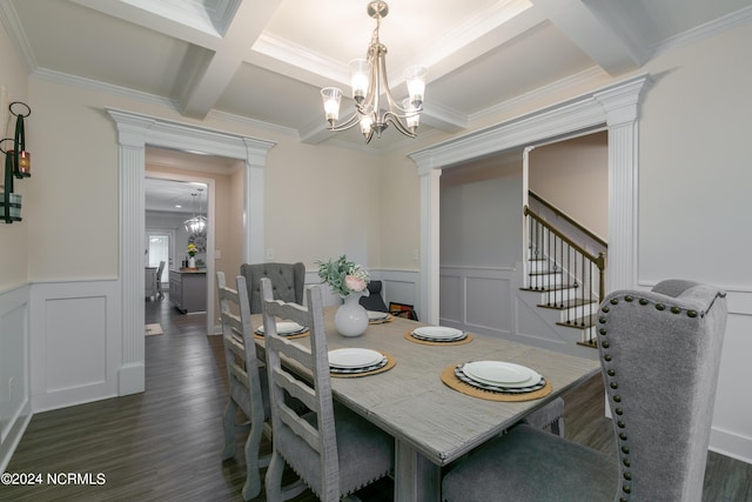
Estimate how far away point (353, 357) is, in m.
1.446
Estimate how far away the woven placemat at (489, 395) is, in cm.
114.5
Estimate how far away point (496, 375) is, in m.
1.261
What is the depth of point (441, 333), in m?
1.879
